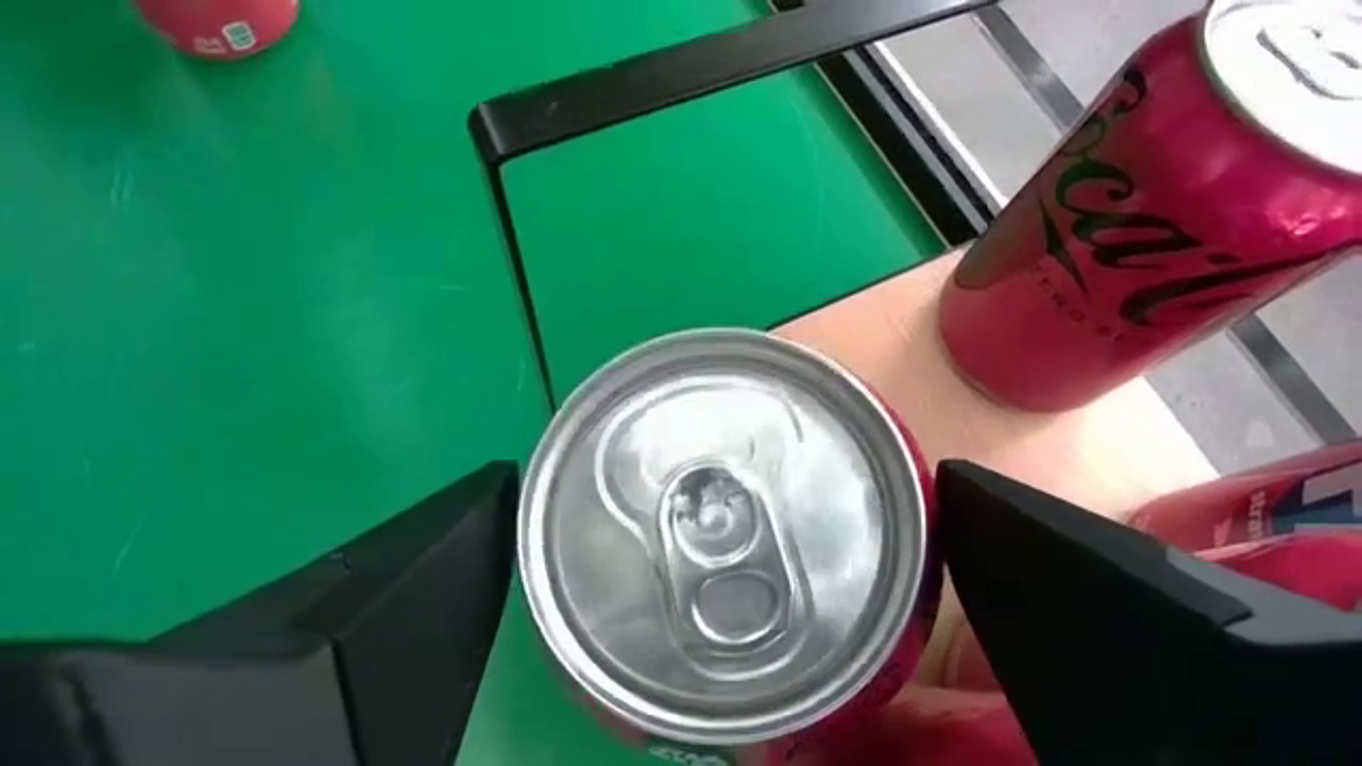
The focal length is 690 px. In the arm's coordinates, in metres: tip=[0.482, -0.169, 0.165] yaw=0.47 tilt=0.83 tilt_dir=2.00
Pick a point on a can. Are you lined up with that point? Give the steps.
Can: pixel (724, 558)
Where the gripper would land if lowered vertically: (743, 498)
Error right in the picture ≈ -0.005 m
Error up in the picture ≈ -0.012 m
Picture right, in the arm's axes = (cos(yaw), sin(yaw)) = (cos(0.47), sin(0.47)) = (0.892, 0.453)
Picture up, in the arm's axes = (-sin(yaw), cos(yaw)) = (-0.453, 0.892)
Move = error right × picture right + error up × picture up = -0.005 × (0.892, 0.453) + (-0.012) × (-0.453, 0.892) = (0.001, -0.013) m
Goal = tip + move = (0.482, -0.169) + (0.001, -0.013) = (0.483, -0.182) m
Distance to move = √(0.001² + (-0.013)²) = 0.013 m
Lined up (within 0.02 m)? 0.013 < 0.02, so yes
